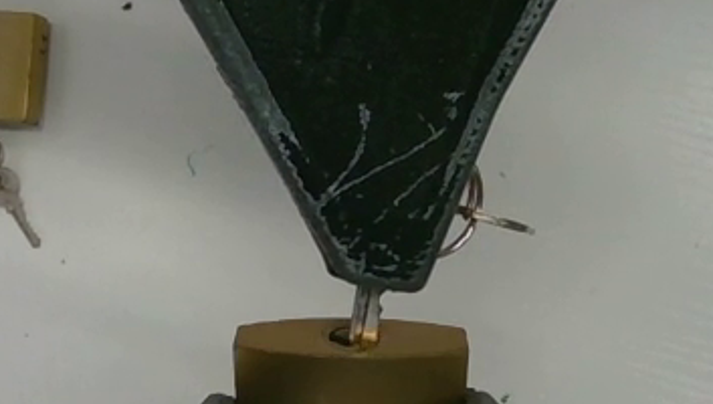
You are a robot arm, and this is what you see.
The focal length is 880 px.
| the spot at pixel (x=328, y=21) range from camera (centimetres) | 9.8 |
| nearer to lens (the spot at pixel (x=166, y=279) / the spot at pixel (x=427, y=102)) | spot at pixel (x=427, y=102) |
| range to the spot at pixel (x=221, y=3) (centimetres) | 9.5 |
| distance from the spot at pixel (x=99, y=174) to the spot at pixel (x=578, y=386) (centimetres) | 23.2 |
| point-to-point distance the spot at pixel (x=221, y=3)–the spot at pixel (x=209, y=368) (centimetres) | 30.3 |
| the spot at pixel (x=578, y=386) depth estimate (centimetres) | 32.1 |
| the spot at pixel (x=99, y=174) distance to camera (centimetres) | 40.4 |
